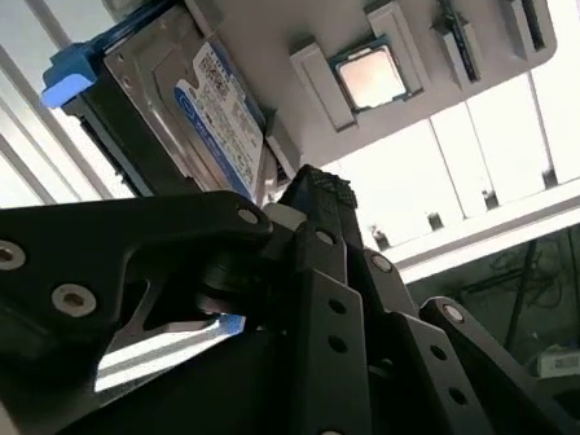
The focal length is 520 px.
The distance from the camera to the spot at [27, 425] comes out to 6 centimeters.
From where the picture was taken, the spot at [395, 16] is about 28 centimeters away.
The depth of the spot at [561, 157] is 34 centimeters.
